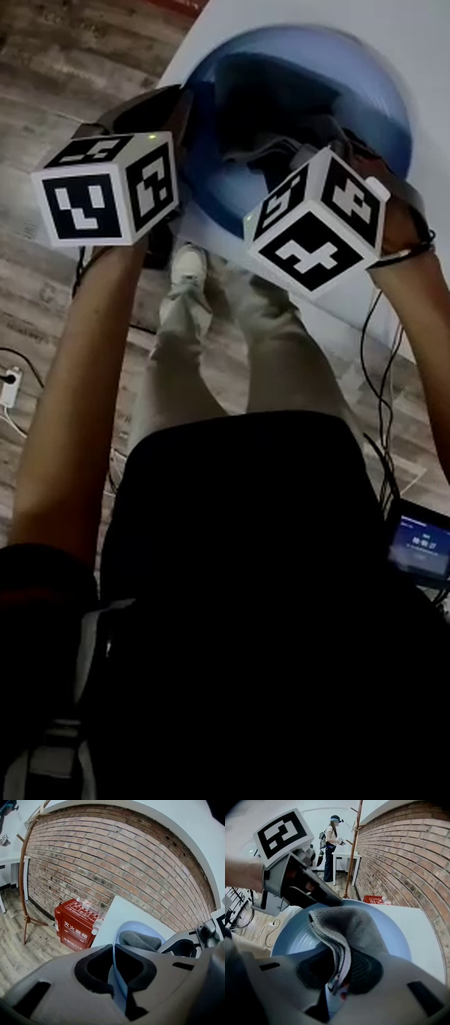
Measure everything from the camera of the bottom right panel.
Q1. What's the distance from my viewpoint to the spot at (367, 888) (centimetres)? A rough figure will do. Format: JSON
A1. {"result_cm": 92}

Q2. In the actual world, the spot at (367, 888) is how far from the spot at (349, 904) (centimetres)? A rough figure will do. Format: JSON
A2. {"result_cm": 94}

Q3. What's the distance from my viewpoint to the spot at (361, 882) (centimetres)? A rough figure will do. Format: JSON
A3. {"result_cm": 118}

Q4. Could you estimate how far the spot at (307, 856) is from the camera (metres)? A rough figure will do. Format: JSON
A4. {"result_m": 0.08}

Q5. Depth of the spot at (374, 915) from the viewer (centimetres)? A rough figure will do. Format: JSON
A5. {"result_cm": 15}

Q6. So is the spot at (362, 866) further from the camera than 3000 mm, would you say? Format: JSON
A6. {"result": false}

